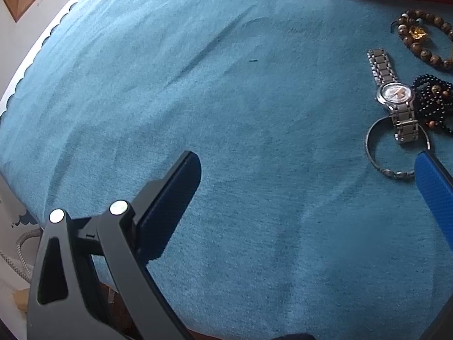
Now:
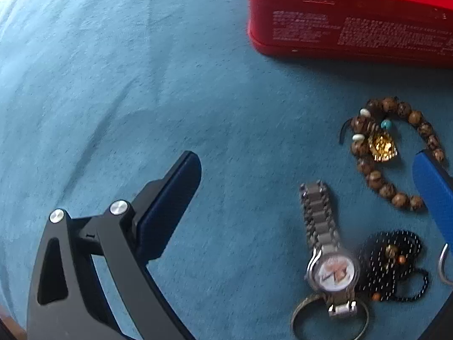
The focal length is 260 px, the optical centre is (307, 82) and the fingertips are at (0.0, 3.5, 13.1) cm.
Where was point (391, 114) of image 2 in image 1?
[421, 18]
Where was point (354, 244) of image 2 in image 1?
[408, 82]
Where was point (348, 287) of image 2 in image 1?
[408, 102]
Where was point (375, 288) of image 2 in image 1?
[429, 113]
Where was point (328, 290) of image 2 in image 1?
[394, 103]
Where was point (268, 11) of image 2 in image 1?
out of view
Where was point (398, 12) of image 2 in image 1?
out of view
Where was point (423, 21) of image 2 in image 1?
out of view
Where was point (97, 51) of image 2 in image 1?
out of view
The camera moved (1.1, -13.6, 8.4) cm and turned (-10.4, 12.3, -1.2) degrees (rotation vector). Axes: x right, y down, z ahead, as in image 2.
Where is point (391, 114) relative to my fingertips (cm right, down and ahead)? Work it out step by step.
Same point in image 1: (421, 18)
Lens distortion: significant, but it mostly cancels in the depth
Without the rotation = (421, 18) rotated by (10.4, -12.3, 1.2) degrees = (366, -27)
Disparity in y = -27 - 114 = -141 px
Pixels from centre = -27 - 82 = -109 px
Depth = (focal length * move down - pixels from centre * move ahead) / disparity = (260 * (-13.6) - (-109) * 8.4) / (-141) = (-3536 - (-915.6)) / (-141) = -2620.4 / (-141) = 18.6 cm
Right of the camera ≈ 6.2 cm
Down from the camera ≈ 2.3 cm
From the fingertips = (right, down, depth) - fingertips = (6.2, 2.3, 18.6) - (0.0, 3.5, 13.1) = (6.2, -1.2, 5.5) cm
Between the fingers? no
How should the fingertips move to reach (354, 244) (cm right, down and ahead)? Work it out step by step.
Same point in image 1: (408, 82)
Lens distortion: too large to triangulate
Depth by eye ≈ 13.7 cm
Right of the camera ≈ 2.9 cm
Down from the camera ≈ 10.0 cm
From the fingertips = (right, down, depth) - fingertips = (2.9, 10.0, 13.7) - (0.0, 3.5, 13.1) = (2.9, 6.5, 0.6) cm
Between the fingers? no
